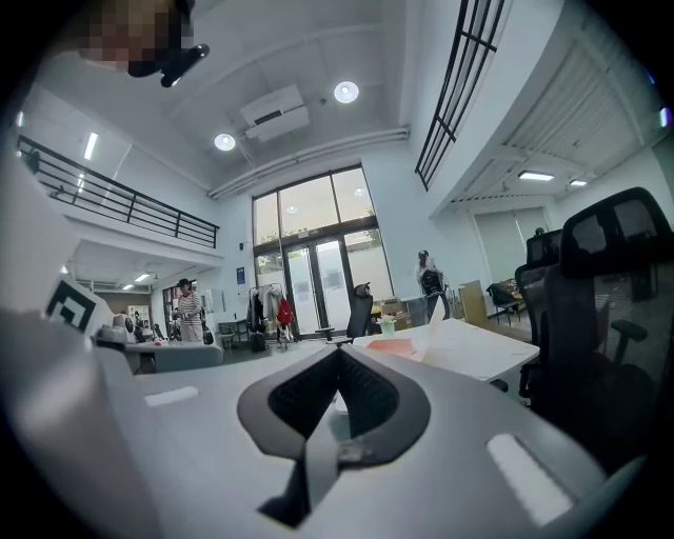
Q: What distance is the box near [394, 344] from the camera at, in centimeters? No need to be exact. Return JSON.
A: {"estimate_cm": 70}
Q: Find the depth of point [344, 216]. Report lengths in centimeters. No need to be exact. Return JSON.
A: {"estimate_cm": 391}
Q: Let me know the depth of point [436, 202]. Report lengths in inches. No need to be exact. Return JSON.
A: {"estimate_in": 108}
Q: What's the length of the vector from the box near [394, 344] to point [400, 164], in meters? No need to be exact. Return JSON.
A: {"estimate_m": 4.30}
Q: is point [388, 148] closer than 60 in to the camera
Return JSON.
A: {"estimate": false}
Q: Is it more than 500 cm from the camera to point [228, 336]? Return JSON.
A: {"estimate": false}
